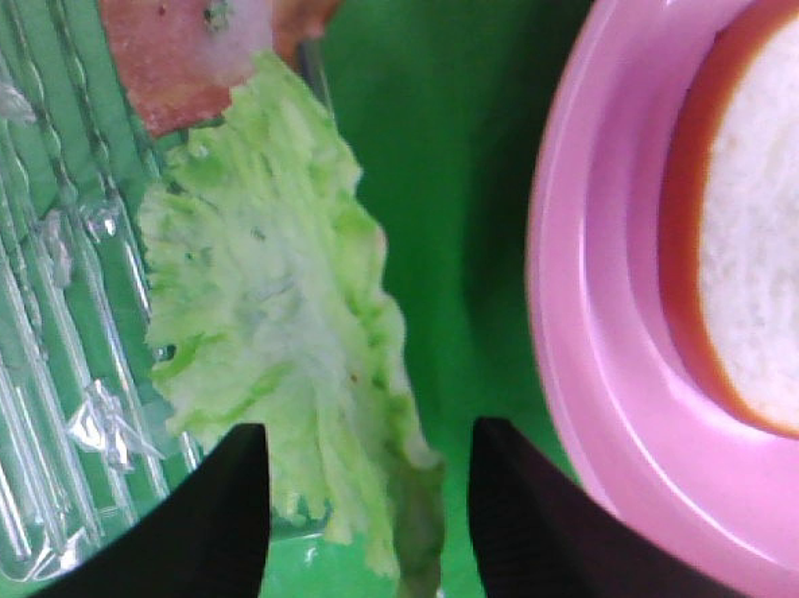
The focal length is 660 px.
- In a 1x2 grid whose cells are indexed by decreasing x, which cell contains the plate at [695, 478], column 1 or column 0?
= column 0
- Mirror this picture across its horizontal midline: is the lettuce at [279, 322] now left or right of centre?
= left
